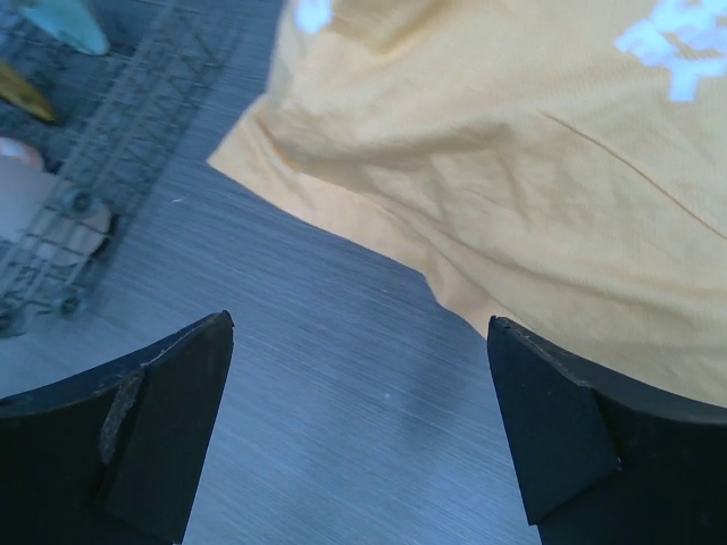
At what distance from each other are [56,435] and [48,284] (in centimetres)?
52.1

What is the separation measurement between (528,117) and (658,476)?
0.668 ft

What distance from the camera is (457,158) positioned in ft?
0.898

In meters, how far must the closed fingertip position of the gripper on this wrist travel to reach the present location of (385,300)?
0.246

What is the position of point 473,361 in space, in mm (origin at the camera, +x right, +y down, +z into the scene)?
(88, 73, 362)

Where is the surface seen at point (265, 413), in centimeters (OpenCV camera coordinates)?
(-8.8, 12.5, 39.1)

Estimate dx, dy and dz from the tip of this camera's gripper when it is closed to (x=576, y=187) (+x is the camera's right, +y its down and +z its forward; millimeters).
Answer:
(116, -63, 88)

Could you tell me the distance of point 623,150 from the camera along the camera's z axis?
0.715 feet

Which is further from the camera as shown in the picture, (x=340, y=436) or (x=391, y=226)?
(x=391, y=226)

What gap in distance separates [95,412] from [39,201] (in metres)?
0.433

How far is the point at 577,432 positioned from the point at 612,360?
20.9 cm

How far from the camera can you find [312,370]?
0.392 m

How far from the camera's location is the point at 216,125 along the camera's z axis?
49.9cm

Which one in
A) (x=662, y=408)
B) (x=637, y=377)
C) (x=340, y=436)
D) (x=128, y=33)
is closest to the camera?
(x=662, y=408)

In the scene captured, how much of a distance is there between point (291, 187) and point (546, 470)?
38.1 cm

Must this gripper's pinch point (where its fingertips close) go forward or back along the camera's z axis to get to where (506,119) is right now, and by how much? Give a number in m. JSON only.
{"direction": "forward", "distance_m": 0.085}

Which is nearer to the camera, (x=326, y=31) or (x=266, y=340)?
(x=326, y=31)

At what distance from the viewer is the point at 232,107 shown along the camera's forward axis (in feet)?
1.644

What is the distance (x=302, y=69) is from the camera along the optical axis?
30.1 centimetres

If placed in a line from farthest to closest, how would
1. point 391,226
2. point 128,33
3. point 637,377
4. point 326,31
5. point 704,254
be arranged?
point 128,33 > point 391,226 > point 326,31 > point 637,377 > point 704,254

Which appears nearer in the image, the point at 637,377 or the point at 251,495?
the point at 637,377

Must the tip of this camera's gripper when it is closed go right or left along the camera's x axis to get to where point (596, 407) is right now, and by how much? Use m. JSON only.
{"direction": "right", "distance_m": 0.045}

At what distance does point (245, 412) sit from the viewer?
1.296 feet

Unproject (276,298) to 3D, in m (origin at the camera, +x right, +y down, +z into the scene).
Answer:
(-0.084, 0.025, 0.421)

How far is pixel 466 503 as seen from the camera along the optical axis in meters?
0.334

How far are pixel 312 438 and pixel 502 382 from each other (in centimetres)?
27.8

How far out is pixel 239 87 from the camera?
50.7 cm
